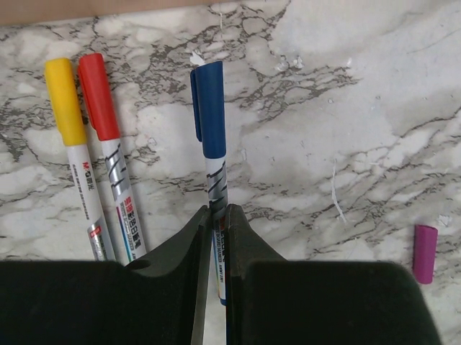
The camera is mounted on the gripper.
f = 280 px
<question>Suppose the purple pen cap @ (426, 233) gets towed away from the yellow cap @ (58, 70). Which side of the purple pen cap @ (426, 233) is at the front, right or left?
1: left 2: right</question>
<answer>2</answer>
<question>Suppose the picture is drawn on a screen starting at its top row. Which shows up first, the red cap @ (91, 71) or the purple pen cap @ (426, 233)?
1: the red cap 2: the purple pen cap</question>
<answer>1</answer>
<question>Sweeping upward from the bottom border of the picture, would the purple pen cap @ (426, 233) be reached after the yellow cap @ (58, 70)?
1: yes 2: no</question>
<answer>2</answer>
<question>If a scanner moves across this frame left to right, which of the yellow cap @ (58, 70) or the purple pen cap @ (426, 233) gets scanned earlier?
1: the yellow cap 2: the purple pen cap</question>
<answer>1</answer>
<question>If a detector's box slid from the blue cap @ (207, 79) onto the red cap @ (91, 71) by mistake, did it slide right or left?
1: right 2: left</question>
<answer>2</answer>
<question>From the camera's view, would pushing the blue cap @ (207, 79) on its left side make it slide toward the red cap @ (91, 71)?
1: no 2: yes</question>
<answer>1</answer>
